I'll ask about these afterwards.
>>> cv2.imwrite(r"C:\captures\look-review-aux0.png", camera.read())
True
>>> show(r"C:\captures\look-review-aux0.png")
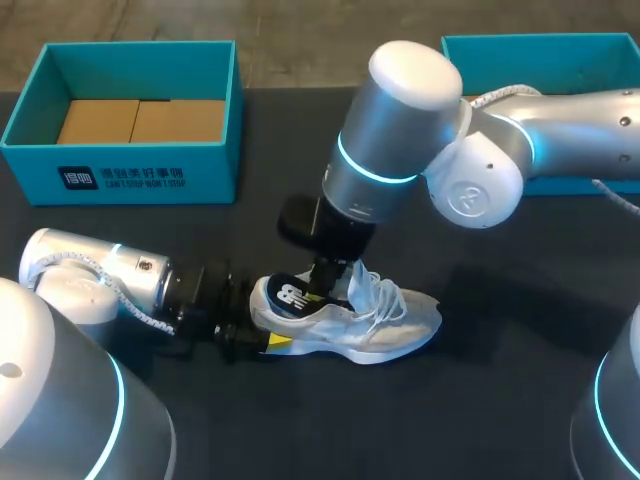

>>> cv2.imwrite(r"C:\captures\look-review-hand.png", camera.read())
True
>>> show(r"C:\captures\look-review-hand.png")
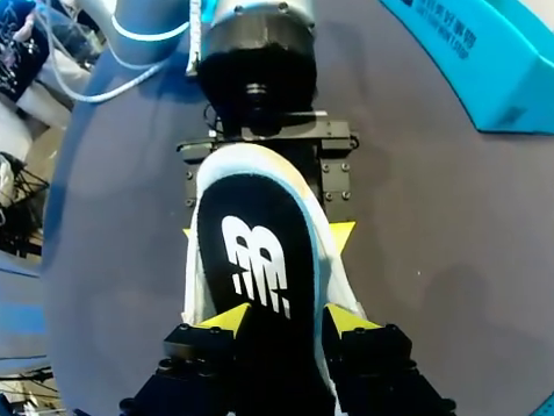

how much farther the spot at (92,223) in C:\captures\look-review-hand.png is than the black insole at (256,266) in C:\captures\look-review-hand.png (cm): 13
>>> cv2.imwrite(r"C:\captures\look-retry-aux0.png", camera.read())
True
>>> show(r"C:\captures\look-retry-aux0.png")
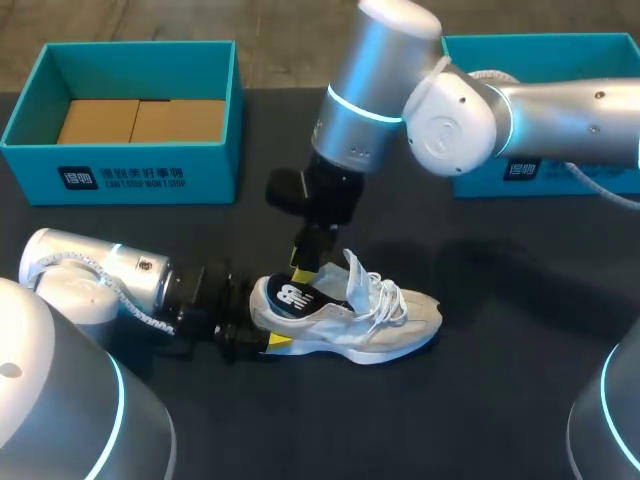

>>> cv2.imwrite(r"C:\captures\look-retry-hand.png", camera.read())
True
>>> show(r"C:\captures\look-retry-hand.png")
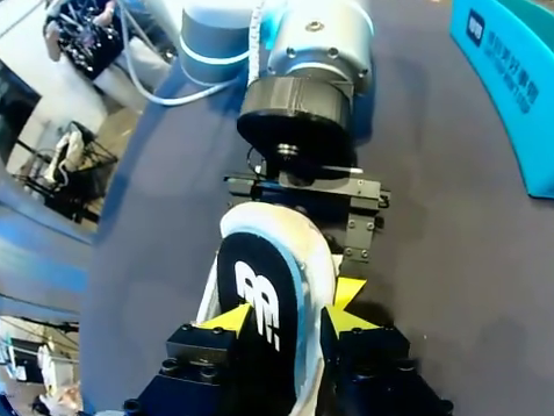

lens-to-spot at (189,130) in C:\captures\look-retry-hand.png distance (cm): 36
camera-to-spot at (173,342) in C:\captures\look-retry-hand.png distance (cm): 8
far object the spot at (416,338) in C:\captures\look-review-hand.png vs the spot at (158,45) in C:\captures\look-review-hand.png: spot at (158,45) in C:\captures\look-review-hand.png
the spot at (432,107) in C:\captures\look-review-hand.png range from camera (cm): 23
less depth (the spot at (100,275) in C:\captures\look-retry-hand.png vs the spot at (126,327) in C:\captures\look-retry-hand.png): spot at (126,327) in C:\captures\look-retry-hand.png
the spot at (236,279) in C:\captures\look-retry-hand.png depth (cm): 12
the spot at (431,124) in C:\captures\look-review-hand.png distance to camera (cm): 23
